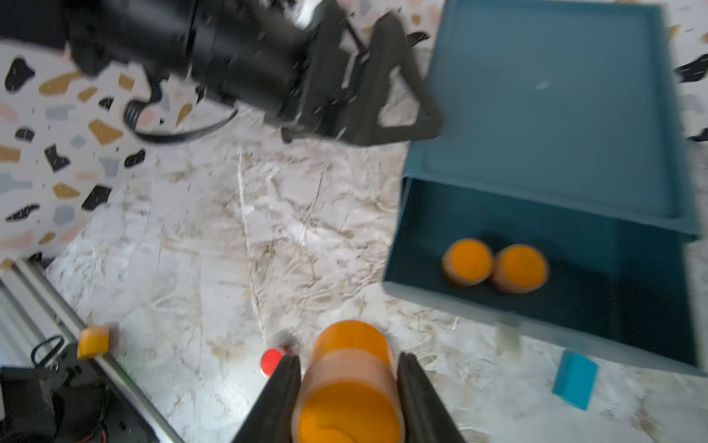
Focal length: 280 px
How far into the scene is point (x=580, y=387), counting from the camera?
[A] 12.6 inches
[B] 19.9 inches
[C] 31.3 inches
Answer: A
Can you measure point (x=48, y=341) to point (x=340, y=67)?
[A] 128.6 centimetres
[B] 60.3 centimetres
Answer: B
